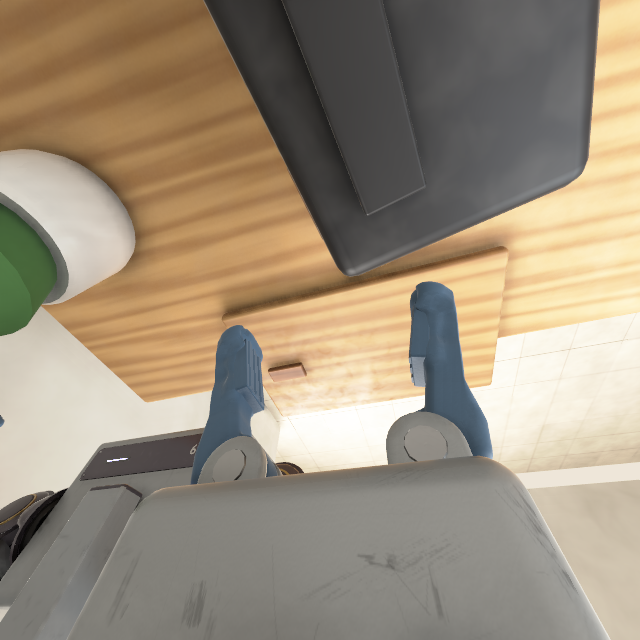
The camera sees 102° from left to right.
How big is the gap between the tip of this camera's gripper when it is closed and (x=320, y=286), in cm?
36.4

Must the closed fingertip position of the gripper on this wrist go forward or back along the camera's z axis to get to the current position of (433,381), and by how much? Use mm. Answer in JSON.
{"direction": "back", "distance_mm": 49}

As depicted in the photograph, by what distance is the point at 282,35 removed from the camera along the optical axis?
16.3cm

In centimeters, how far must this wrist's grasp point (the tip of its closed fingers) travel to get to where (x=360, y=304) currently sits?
36.1

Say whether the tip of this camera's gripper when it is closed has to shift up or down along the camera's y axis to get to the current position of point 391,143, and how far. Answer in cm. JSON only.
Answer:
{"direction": "up", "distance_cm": 12.4}

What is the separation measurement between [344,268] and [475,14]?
18.1 cm

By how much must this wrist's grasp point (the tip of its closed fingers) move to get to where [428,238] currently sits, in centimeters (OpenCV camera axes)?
(9.4, -7.6, 11.3)

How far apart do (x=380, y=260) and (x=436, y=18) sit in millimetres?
157

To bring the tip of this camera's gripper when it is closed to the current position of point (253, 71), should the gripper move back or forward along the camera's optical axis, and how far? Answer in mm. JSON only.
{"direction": "forward", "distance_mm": 52}

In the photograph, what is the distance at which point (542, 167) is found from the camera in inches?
7.89

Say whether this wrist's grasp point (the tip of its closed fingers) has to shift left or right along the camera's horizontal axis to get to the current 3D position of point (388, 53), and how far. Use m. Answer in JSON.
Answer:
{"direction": "right", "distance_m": 0.036}

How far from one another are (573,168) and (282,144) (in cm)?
22.6

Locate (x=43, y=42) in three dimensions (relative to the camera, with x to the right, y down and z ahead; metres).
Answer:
(-0.324, -0.325, 0.303)

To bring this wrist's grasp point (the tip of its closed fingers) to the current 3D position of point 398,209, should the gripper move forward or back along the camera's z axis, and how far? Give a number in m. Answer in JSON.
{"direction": "forward", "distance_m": 0.098}

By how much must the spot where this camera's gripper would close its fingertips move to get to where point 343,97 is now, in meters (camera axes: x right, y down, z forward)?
(0.010, -0.145, 0.044)

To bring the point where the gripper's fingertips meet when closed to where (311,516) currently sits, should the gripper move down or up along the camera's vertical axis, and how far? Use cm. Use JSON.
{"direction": "down", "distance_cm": 3.0}

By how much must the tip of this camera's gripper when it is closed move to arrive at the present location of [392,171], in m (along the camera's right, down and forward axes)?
(0.049, -0.110, 0.067)

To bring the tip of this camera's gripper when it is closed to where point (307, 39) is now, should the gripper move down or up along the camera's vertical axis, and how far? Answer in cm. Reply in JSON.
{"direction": "up", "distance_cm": 16.6}

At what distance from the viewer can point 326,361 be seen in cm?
56.4

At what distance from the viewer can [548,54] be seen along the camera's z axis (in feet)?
0.541
